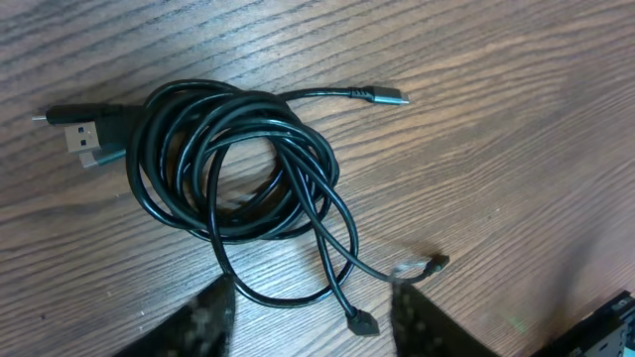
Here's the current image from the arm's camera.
range to the spot at pixel <467, 186>:
0.26m
range to the spot at pixel <56, 251>:
0.16m
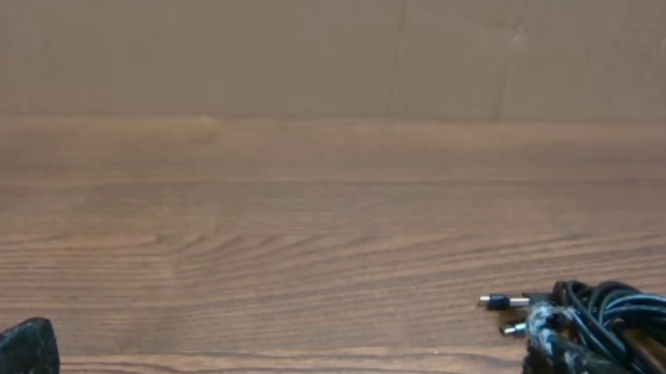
range to the spot at pixel <311, 321>:
0.32m
range to the spot at pixel <509, 293>:
0.36m
